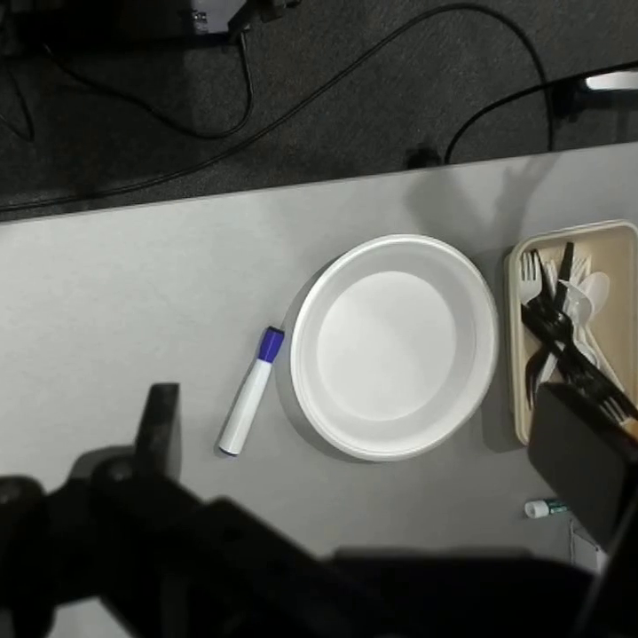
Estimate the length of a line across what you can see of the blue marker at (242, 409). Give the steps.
Actual size ≈ 13.1 cm
Edges: (226, 455), (273, 328)
Size in pixels = √((273 - 226)² + (455 - 328)²) = 135 px
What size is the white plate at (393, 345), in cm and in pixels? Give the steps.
Actual size ≈ 22.7 cm
Edges: (389, 460), (395, 235)
Size in pixels = √((395 - 389)² + (460 - 235)²) = 225 px
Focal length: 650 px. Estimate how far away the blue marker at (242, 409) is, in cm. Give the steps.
Distance from the camera = focal length · actual size / size in pixels = 650 · 13.1 / 135 = 63.1 cm
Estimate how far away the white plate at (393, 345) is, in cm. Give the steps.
Distance from the camera = focal length · actual size / size in pixels = 650 · 22.7 / 225 = 65.6 cm
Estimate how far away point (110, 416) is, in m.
0.604
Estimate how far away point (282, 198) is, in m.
0.606
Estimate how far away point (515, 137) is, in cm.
146.3
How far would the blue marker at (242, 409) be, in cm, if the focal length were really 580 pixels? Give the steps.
Distance from the camera = focal length · actual size / size in pixels = 580 · 13.1 / 135 = 56.3 cm
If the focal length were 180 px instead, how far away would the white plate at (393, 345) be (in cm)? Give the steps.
Distance from the camera = focal length · actual size / size in pixels = 180 · 22.7 / 225 = 18.2 cm
